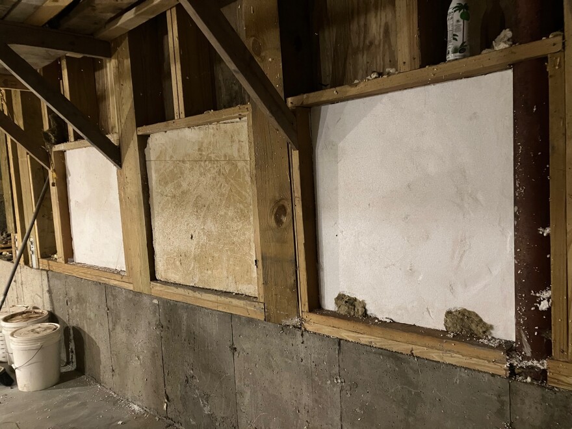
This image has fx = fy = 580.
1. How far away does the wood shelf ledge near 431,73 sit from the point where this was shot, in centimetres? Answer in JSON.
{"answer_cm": 162}
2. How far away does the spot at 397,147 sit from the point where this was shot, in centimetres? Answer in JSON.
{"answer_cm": 176}
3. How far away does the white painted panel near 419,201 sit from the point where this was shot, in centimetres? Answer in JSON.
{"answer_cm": 173}
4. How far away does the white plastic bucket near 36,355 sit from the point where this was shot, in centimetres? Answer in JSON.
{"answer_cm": 318}
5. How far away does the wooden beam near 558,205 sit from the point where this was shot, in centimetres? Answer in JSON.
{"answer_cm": 145}
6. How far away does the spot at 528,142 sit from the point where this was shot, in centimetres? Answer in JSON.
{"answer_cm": 150}
